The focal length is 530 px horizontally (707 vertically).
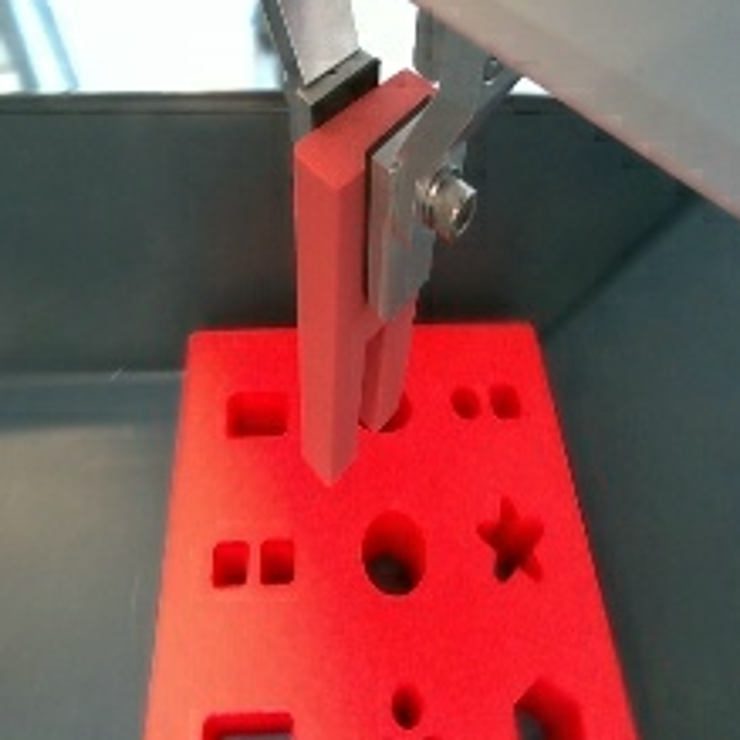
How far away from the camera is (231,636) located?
26.0cm

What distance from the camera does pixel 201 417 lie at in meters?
0.312

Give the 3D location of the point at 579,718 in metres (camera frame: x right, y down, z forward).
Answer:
(0.100, 0.126, 0.259)

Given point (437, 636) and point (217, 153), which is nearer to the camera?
point (437, 636)

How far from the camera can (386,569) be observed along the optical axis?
315 millimetres

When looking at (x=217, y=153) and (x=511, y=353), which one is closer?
(x=217, y=153)

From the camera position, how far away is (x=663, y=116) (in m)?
0.067

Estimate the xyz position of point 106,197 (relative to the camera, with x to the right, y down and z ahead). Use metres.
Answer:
(-0.163, -0.080, 0.314)

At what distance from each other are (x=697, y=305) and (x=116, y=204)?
365 mm

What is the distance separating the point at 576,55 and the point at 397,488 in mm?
248

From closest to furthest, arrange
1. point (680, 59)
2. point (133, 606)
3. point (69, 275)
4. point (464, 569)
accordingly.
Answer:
point (680, 59), point (464, 569), point (133, 606), point (69, 275)

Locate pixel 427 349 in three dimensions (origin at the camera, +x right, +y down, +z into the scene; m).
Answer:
(0.037, -0.010, 0.348)

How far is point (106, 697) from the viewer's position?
28.6cm

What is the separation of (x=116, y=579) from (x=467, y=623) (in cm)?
20.9

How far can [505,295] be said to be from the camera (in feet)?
1.273

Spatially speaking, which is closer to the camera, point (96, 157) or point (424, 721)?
point (424, 721)

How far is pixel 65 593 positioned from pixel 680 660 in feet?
1.154

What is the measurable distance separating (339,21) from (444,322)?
28.2cm

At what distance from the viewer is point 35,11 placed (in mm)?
349

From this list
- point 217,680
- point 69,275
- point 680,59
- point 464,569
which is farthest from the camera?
point 69,275

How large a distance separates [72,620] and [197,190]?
0.681 ft

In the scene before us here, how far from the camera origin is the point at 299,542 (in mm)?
284

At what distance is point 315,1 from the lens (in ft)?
0.382
